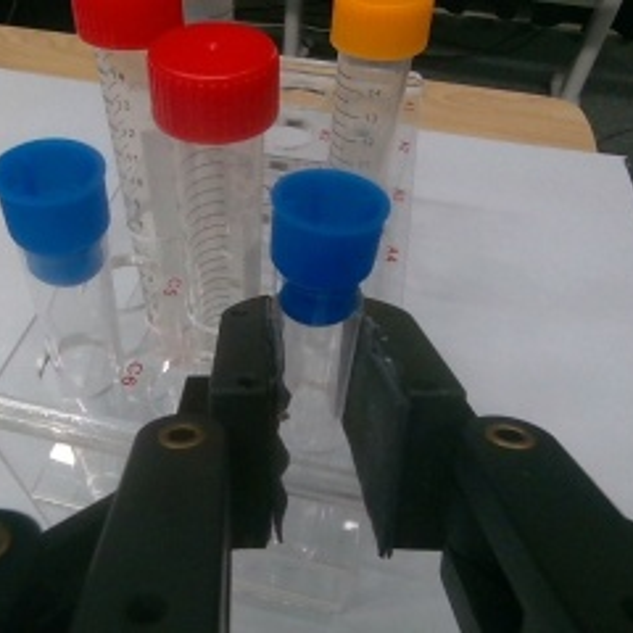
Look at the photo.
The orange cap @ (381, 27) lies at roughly 12 centimeters from the camera.
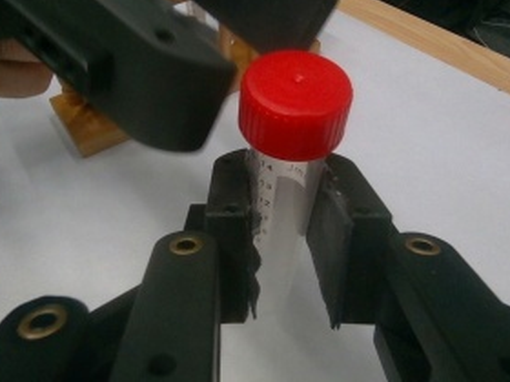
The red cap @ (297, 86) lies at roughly 6 centimeters from the camera.
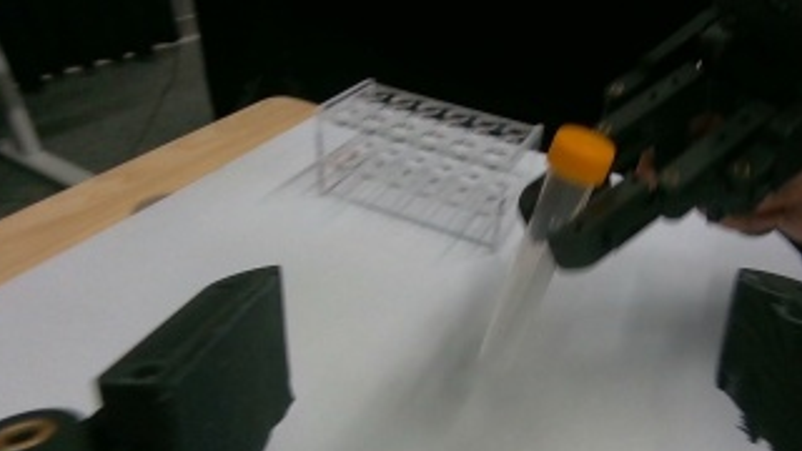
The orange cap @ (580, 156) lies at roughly 18 centimeters from the camera.
